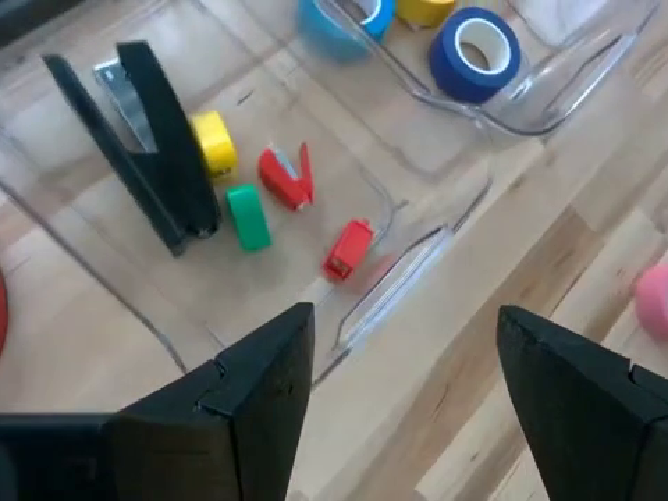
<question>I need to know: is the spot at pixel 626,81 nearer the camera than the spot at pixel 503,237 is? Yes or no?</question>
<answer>no</answer>
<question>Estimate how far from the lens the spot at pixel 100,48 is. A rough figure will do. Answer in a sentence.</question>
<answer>The depth is 29 cm.</answer>
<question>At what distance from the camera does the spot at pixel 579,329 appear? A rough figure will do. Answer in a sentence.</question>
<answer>It's roughly 32 cm from the lens.</answer>
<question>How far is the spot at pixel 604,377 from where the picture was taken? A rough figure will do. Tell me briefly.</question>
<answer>Around 7 cm.</answer>
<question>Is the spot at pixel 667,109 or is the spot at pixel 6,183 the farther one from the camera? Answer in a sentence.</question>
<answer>The more distant is the spot at pixel 667,109.</answer>
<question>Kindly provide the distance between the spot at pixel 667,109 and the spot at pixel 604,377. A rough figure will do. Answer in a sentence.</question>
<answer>I get 43 cm.</answer>
